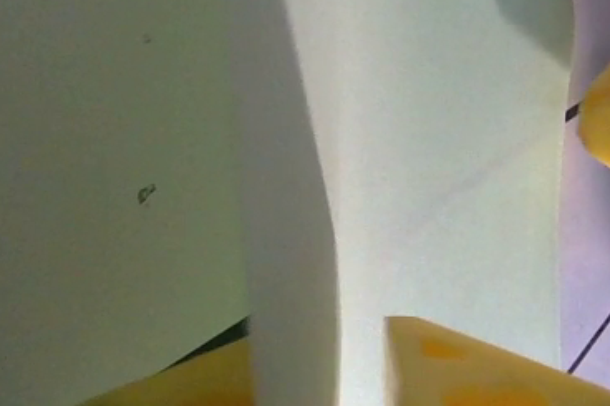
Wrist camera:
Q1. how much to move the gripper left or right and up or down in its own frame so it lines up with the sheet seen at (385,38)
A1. right by 6 mm, up by 23 mm

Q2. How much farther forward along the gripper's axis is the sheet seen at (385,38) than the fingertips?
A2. 63 mm

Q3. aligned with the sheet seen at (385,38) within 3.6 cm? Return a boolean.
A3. true

